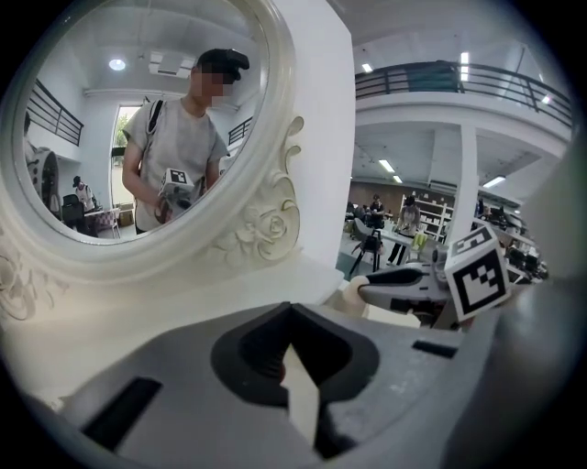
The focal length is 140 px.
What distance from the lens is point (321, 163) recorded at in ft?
1.120

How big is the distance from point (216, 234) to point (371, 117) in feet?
9.900

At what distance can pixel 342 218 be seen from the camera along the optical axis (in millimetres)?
564

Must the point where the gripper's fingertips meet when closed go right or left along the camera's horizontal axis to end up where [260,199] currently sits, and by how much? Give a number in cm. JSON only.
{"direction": "left", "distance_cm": 6.5}

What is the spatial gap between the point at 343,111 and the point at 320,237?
0.459 m

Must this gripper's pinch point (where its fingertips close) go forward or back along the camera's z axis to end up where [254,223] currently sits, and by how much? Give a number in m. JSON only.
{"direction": "forward", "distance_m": 0.132}

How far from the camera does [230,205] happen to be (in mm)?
193

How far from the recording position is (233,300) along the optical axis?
0.652 ft

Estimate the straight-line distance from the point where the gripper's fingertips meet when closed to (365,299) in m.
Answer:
0.131

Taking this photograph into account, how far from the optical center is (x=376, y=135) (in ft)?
7.543

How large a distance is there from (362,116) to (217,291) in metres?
3.147

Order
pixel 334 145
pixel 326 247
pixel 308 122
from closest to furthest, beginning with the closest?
pixel 308 122, pixel 334 145, pixel 326 247

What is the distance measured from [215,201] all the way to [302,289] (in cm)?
20.7

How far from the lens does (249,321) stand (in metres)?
0.067

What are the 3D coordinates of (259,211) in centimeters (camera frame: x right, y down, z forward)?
(-5.9, -4.3, 24.1)

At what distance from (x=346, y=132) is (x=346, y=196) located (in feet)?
0.820

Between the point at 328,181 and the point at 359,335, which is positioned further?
the point at 328,181

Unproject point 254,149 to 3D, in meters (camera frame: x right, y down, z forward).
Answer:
(-0.059, -0.135, 0.195)

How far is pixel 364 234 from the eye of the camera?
172.2 cm

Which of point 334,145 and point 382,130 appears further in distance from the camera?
point 382,130

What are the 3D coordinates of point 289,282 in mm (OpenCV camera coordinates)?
(-5, 94, 264)

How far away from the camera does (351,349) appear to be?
0.149 ft

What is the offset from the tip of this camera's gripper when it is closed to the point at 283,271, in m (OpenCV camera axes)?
(-0.026, 0.028, 0.189)

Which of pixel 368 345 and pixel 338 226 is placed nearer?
pixel 368 345

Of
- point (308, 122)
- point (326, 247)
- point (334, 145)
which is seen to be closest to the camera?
point (308, 122)

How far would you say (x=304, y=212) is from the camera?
1.142 ft

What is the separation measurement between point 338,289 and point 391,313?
168 mm
